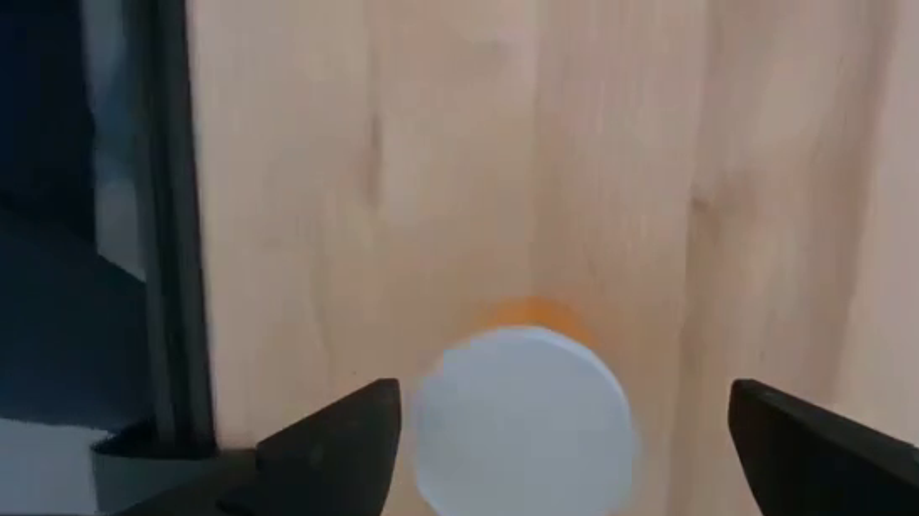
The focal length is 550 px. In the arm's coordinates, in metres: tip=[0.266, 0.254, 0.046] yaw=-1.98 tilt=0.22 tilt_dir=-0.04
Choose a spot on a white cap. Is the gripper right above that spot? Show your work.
White cap: at (526, 436)
Going straight down, the gripper lands at: (573, 396)
Gap right in the image ≈ -0.009 m
Gap up in the image ≈ -0.003 m
Image right, in the arm's axes = (cos(yaw), sin(yaw)) = (cos(-1.98), sin(-1.98)) = (-0.398, -0.917)
Image up, in the arm's axes = (-sin(yaw), cos(yaw)) = (0.917, -0.398)
Move = gap right · image right + gap up · image up = -0.009 · (-0.398, -0.917) + (-0.003) · (0.917, -0.398) = (0.001, 0.009) m
New position = tip + move = (0.266, 0.254) + (0.001, 0.009) = (0.267, 0.263) m
Length of the move = √(0.001² + 0.009²) = 0.009 m
Lined up (within 0.02 m)? 0.009 < 0.02, so yes
